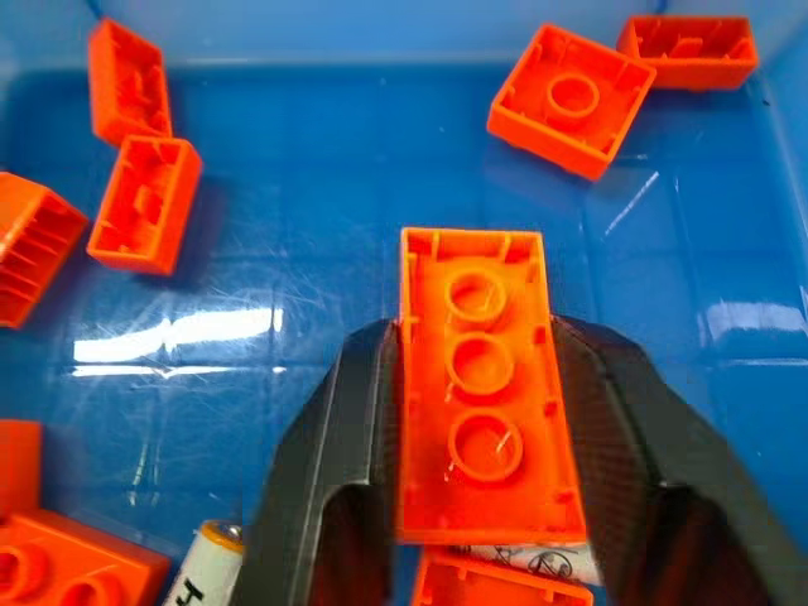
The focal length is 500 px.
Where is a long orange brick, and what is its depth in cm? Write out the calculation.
Location: (486, 398)
Edges: (491, 231), (491, 543)
Size in pixels = 543 - 231 = 312 px
Actual size: about 6.8 cm
Distance = focal length * actual size / size in pixels = 500 * 6.8 / 312 = 10.9 cm
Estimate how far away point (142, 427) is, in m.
0.121
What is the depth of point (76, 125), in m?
0.145
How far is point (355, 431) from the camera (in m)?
0.069
